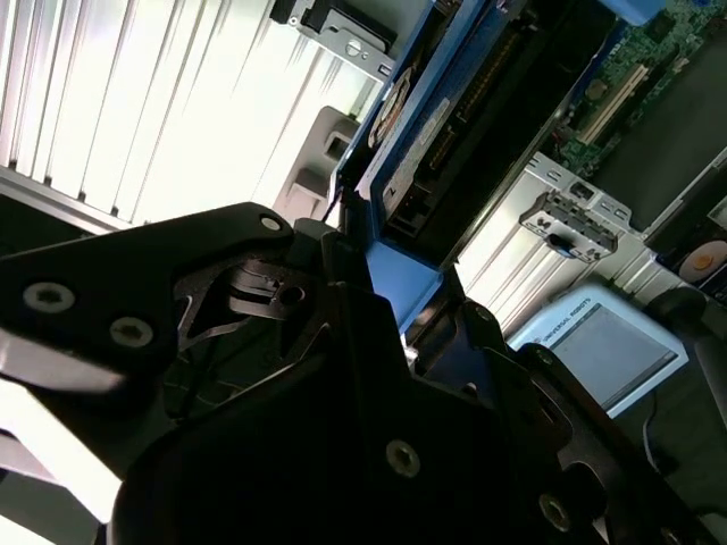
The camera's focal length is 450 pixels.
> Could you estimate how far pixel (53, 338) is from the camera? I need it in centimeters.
6.0
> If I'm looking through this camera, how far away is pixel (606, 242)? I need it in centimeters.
41.4
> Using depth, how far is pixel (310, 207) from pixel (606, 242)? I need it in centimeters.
31.1
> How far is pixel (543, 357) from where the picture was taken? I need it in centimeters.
12.0
